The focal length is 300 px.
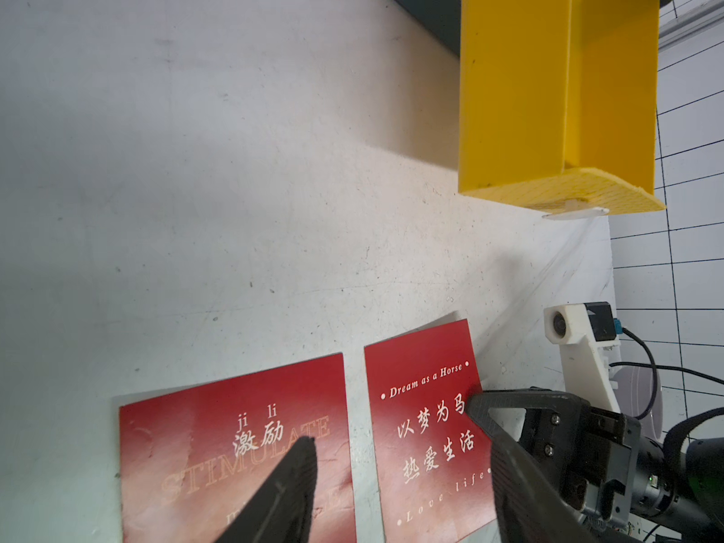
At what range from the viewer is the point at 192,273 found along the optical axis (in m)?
0.140

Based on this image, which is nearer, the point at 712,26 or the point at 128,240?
the point at 128,240

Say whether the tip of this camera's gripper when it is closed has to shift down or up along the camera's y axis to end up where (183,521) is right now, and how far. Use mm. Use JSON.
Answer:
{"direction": "down", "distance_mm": 44}

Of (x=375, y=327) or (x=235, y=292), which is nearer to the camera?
(x=235, y=292)

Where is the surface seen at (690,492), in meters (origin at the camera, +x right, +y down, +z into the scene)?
(0.233, 0.148, 0.191)

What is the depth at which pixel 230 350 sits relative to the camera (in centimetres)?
14.6

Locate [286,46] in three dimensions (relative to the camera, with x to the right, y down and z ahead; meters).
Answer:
(-0.041, -0.117, 0.175)

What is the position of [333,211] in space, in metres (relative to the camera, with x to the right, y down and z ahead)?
(-0.016, -0.034, 0.185)

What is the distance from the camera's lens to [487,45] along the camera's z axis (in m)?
0.146

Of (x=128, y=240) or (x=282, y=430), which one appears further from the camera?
(x=282, y=430)

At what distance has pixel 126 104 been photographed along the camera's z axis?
13.1cm

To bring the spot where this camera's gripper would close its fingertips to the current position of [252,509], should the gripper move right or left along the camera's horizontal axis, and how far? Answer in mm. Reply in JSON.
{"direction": "left", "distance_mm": 33}

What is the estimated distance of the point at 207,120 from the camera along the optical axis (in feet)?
0.485

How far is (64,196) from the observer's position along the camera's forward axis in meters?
0.119

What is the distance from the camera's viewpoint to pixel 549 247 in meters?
0.384

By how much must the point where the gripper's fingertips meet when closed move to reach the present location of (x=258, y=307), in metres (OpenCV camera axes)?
(-0.060, -0.034, 0.060)

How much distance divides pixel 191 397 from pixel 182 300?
38 millimetres

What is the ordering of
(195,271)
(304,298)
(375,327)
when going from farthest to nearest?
1. (375,327)
2. (304,298)
3. (195,271)

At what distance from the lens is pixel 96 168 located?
0.407ft

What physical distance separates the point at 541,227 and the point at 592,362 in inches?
7.60

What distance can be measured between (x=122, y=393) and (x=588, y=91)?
37.5 cm

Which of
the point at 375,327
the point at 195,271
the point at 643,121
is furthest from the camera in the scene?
the point at 643,121

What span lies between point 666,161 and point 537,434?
24.05 inches

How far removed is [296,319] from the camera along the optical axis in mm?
166

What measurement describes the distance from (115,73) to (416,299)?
18.9 centimetres

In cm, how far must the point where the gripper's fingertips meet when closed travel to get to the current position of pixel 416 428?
13.3

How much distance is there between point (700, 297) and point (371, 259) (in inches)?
25.83
